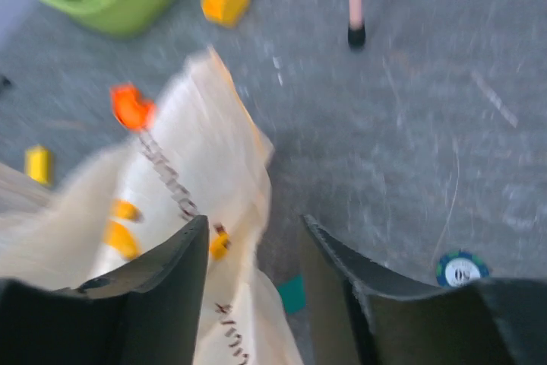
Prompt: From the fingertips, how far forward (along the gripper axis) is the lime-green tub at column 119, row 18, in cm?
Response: 36.9 cm or so.

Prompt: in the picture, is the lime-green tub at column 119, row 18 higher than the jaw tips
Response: Yes.

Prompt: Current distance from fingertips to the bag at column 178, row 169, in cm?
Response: Roughly 7.1 cm.

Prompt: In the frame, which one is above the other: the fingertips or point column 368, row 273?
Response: In the frame, the fingertips are above point column 368, row 273.

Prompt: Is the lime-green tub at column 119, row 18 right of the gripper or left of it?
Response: Left, judging by the image.

